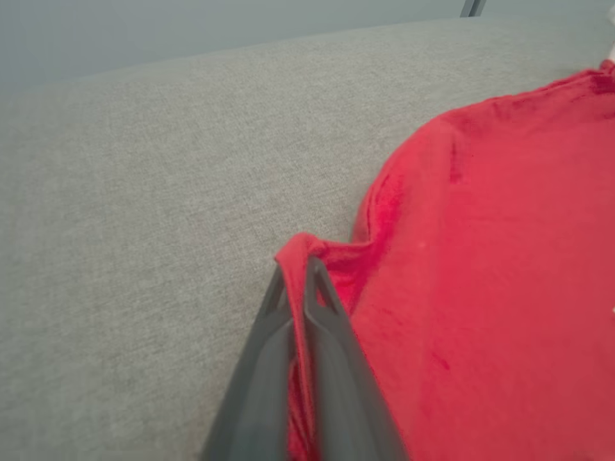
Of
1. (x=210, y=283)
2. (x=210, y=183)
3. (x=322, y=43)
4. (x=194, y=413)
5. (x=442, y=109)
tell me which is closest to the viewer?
(x=194, y=413)

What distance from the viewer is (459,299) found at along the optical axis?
0.11 m

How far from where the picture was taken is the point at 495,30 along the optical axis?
0.924ft

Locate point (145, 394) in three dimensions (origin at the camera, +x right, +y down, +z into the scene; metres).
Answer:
(-0.049, 0.049, 0.094)

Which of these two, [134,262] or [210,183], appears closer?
[134,262]

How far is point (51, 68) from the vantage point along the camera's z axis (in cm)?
41.4

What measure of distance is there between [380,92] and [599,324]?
16.0cm

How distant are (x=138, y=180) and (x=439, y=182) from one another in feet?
0.45

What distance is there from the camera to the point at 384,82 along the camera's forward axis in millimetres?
206

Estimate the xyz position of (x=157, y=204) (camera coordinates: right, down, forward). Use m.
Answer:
(-0.066, -0.011, 0.138)

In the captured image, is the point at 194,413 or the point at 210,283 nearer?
the point at 194,413

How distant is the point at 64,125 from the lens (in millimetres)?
177

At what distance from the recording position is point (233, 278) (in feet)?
0.39

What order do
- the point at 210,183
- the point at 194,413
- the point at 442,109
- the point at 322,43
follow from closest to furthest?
the point at 194,413
the point at 210,183
the point at 442,109
the point at 322,43

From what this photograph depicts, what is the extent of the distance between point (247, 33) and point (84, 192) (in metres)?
0.46

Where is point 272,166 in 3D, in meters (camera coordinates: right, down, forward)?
(-0.017, -0.031, 0.154)

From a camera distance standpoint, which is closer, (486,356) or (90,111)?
(486,356)

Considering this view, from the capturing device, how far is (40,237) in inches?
5.02

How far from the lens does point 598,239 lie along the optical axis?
4.87 inches

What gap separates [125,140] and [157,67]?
0.09 m

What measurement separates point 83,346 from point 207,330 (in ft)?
0.13

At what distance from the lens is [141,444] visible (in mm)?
87

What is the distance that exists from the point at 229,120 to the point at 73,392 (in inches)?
5.61
